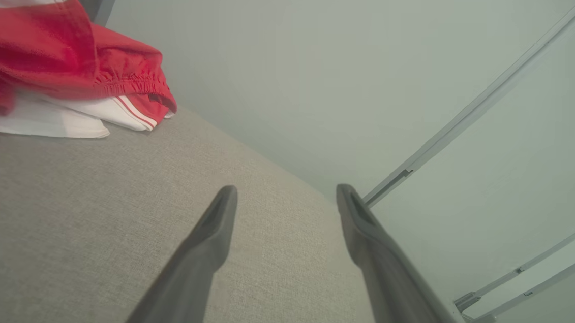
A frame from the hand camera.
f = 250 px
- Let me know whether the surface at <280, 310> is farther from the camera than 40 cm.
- no
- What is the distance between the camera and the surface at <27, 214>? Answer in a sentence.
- The estimated depth of the surface at <27, 214> from the camera is 17.1 cm.
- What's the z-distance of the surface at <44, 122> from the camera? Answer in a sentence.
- The surface at <44, 122> appears at a camera distance of 22.7 cm.
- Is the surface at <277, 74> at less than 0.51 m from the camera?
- no
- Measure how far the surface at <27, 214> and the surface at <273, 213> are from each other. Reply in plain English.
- Straight-line distance, the surface at <27, 214> to the surface at <273, 213>: 25.3 cm.
